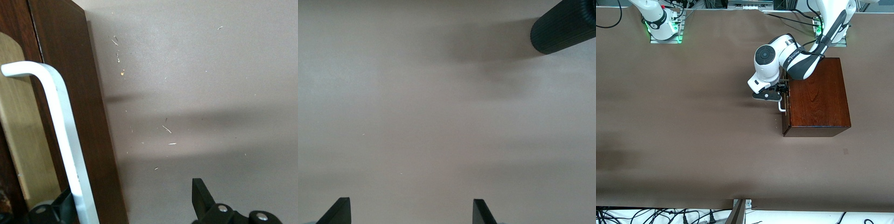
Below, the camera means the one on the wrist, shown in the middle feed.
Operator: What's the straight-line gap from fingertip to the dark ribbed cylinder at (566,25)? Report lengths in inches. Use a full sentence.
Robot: The straight-line distance between the gripper tips and the dark ribbed cylinder at (566,25) is 17.2 in.
